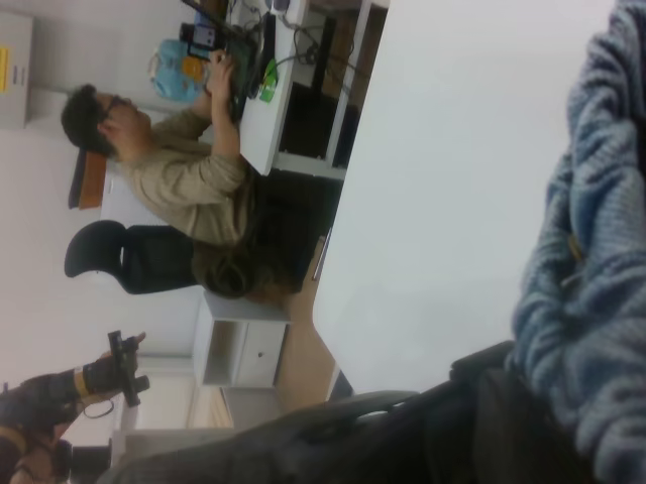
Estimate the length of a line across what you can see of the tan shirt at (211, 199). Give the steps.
Actual span ≈ 37.0 cm
Opposite edges: (157, 145), (244, 231)
Apparent span = √((244 - 157)² + (231 - 145)²) = 122 px
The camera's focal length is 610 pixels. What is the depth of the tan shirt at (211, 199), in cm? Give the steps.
Distance = focal length · actual span / apparent span = 610 · 37.0 / 122 = 185.0 cm
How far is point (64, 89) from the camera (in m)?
2.40
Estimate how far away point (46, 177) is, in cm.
254.8
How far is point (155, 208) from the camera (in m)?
1.92
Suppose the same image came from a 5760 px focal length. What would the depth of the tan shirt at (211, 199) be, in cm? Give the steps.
Distance = focal length · actual span / apparent span = 5760 · 37.0 / 122 = 1746.9 cm
